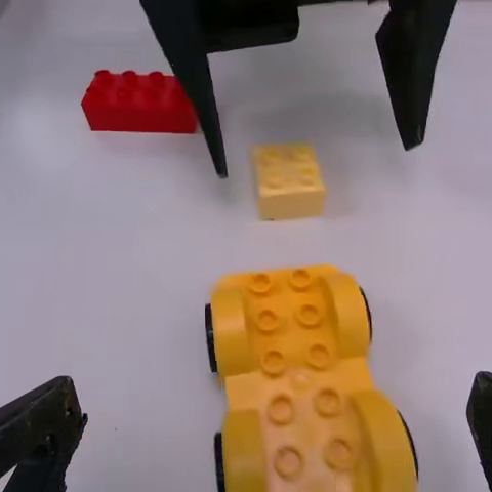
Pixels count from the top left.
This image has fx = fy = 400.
fingertips to the red block located at (128, 101) (meters; use signs: + is right and down and forward) = -0.084, -0.049, +0.173
sideways offset of the yellow block located at (310, 427) from fingertips (meters; positive means right) = +0.011
tool tip to the yellow block located at (310, 427) along axis (meters) = 0.020
